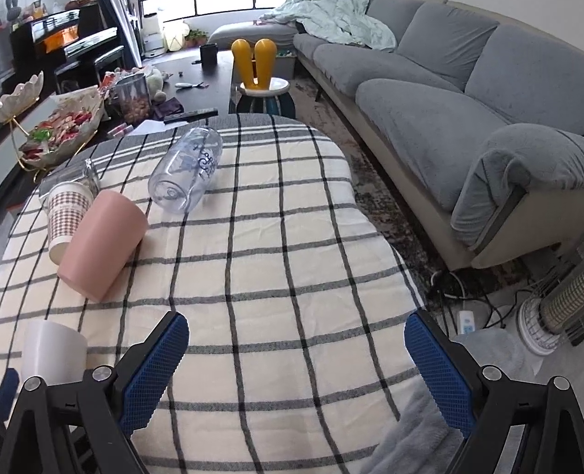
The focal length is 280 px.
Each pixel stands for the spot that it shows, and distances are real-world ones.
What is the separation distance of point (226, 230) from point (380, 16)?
231.9 cm

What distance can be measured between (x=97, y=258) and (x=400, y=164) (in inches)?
33.38

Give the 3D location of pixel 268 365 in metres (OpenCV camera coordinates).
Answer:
(-0.020, 0.107, 0.218)

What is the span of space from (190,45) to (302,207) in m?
4.722

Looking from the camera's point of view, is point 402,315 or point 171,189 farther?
point 171,189

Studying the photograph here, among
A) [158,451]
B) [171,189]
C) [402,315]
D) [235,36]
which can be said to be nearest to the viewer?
[158,451]

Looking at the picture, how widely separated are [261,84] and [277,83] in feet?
0.326

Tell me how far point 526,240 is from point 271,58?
1.219m

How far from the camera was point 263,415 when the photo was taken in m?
0.190

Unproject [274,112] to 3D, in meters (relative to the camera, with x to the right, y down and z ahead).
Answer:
(-0.091, -0.642, 1.356)

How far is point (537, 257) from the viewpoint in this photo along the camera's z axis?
0.868m

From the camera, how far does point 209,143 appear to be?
33.8 cm

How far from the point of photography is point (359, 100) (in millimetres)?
1027

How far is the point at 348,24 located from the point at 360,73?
927mm

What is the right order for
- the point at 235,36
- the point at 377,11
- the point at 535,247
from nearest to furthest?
the point at 535,247
the point at 377,11
the point at 235,36

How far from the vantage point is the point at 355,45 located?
4.760 ft

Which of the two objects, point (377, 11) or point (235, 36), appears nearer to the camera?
point (377, 11)

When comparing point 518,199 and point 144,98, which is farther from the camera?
point 144,98

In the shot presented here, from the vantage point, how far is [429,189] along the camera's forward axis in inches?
26.87

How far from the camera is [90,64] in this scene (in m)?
1.680

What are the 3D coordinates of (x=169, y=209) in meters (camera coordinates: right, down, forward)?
(-0.150, -0.034, 0.323)

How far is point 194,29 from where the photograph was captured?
3.453 metres

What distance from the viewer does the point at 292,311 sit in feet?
0.827
